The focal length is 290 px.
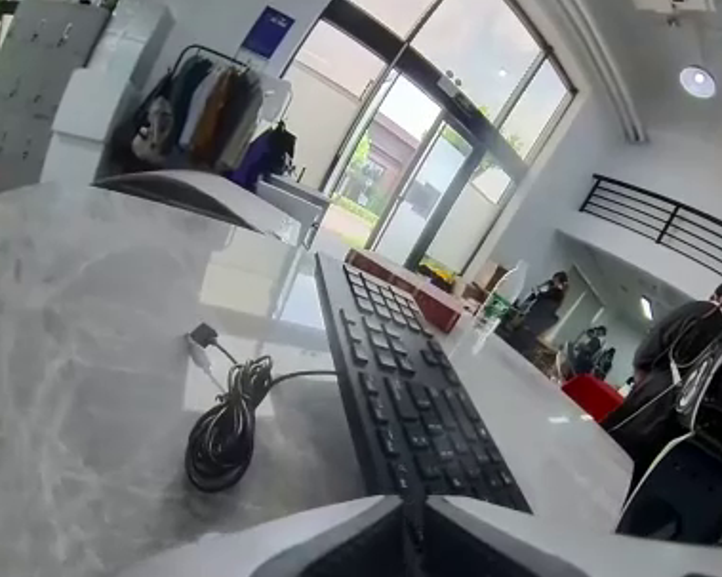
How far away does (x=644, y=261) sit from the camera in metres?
3.166

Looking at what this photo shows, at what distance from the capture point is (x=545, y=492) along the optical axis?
0.666 ft

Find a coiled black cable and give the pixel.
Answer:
(225, 437)

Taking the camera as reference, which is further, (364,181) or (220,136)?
(364,181)

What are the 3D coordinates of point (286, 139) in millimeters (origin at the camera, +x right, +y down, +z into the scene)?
(-653, -1288, 2509)

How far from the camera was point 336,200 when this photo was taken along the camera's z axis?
138.80 inches

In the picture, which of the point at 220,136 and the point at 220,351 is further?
the point at 220,136

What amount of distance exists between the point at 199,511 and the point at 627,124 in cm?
660.7

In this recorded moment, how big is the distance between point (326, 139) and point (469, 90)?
1981 mm

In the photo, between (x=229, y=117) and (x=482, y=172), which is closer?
(x=229, y=117)

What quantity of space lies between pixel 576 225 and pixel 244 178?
194.75 inches

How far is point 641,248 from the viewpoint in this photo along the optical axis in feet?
10.736

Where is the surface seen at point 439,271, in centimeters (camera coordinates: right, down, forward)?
(112.1, -27.2, 418.2)

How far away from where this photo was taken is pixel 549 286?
395.2cm

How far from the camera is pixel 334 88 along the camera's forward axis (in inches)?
117.97

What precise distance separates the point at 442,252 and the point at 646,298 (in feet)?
12.893

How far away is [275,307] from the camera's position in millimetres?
327

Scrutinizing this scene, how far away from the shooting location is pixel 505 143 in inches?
150.27
